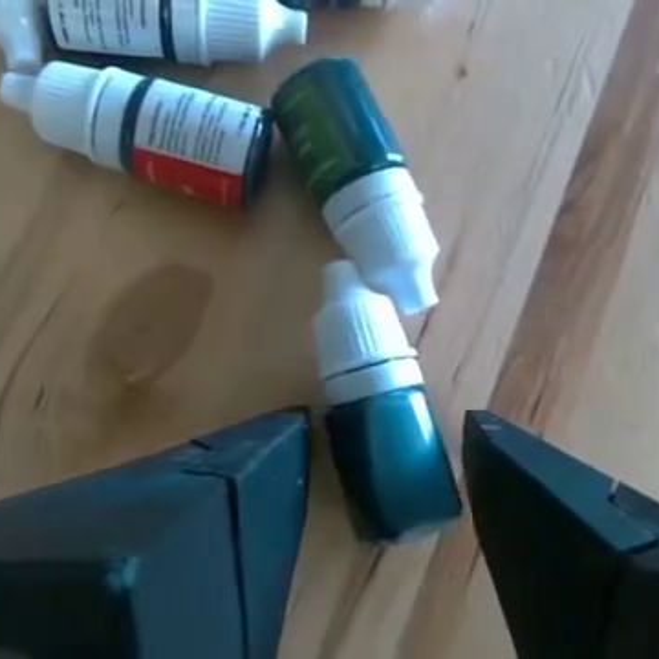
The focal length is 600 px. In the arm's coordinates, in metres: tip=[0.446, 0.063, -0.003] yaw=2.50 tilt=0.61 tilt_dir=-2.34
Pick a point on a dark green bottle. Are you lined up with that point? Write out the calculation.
Dark green bottle: at (385, 431)
Going straight down, the gripper lands at: (395, 432)
Error right in the picture: about -0.004 m
Error up in the picture: about -0.001 m
Picture right, in the arm's axes = (cos(yaw), sin(yaw)) = (cos(2.50), sin(2.50)) = (-0.801, 0.598)
Picture up, in the arm's axes = (-sin(yaw), cos(yaw)) = (-0.598, -0.801)
Move = error right * picture right + error up * picture up = -0.004 * (-0.801, 0.598) + (-0.001) * (-0.598, -0.801) = (0.004, -0.002) m
Target = tip + move = (0.446, 0.063) + (0.004, -0.002) = (0.450, 0.061) m
Length of the move = sqrt(0.004^2 + (-0.002)^2) = 0.004 m
Lined up (within 0.02 m)? 0.004 < 0.02, so yes
